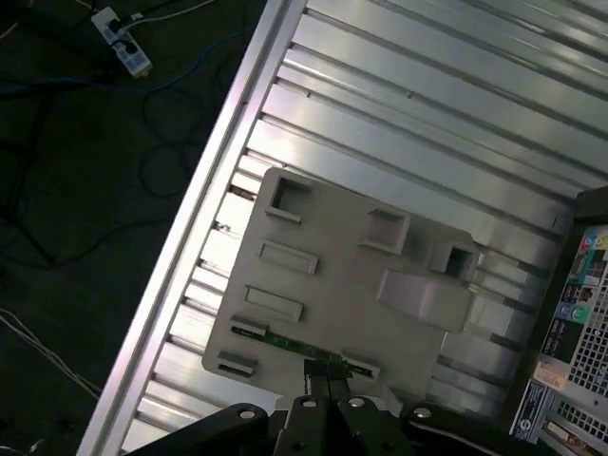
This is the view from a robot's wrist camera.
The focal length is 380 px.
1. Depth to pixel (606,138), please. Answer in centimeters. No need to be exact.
39 centimeters
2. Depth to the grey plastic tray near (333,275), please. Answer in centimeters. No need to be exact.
36 centimeters
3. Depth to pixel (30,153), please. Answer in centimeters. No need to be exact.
116 centimeters
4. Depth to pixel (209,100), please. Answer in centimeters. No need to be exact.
120 centimeters
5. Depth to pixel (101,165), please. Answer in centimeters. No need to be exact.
118 centimeters
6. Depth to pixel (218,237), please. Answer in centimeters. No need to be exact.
37 centimeters
